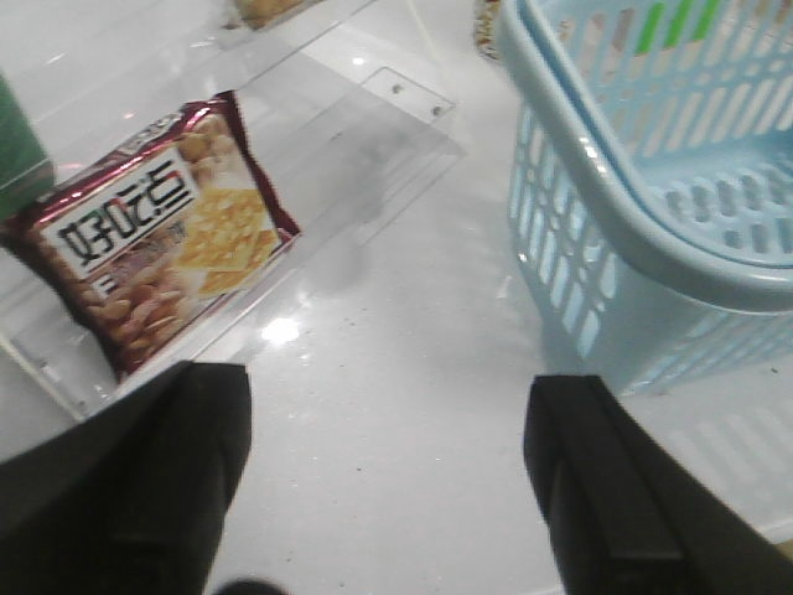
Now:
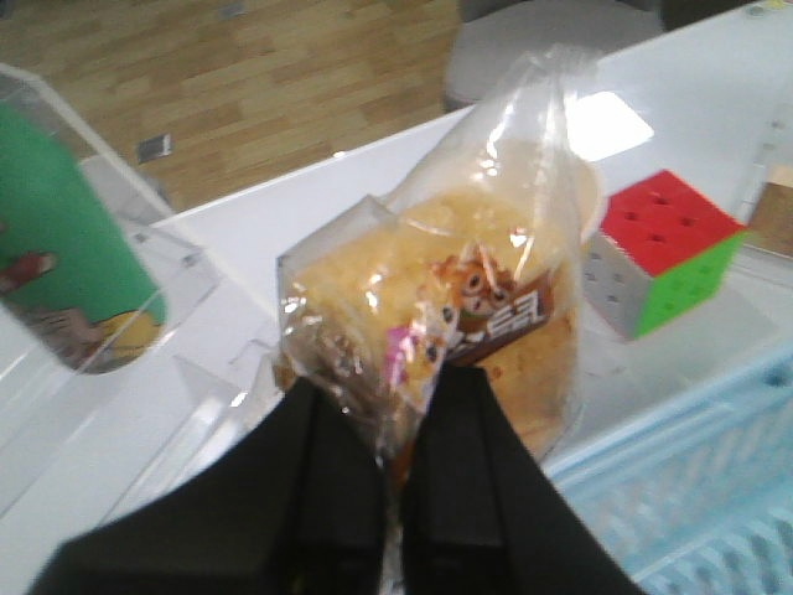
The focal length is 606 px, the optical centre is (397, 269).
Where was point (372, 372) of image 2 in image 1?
out of view
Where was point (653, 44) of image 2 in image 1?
out of view
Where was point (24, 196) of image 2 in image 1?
out of view
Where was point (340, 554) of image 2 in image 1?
out of view
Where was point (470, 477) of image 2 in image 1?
on the gripper
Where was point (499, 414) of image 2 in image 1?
on the gripper
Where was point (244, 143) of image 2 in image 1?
out of view
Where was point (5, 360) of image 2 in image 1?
out of view
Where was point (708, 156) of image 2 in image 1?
out of view
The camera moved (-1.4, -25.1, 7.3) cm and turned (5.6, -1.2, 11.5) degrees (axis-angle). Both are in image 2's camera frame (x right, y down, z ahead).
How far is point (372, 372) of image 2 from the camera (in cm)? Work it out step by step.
In image 1: out of view, so can't triangulate
Estimated depth ≈ 9.6 cm
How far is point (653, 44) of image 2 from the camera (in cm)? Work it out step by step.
In image 1: out of view, so can't triangulate
Estimated depth ≈ 79.1 cm
